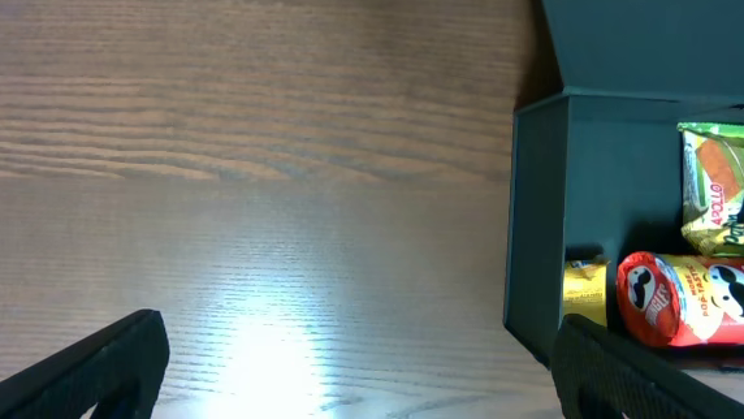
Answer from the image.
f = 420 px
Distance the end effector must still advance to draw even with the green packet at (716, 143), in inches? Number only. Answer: 9.7
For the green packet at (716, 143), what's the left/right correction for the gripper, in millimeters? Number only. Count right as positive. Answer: +288
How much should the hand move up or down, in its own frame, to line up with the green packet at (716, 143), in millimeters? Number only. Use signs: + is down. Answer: +45
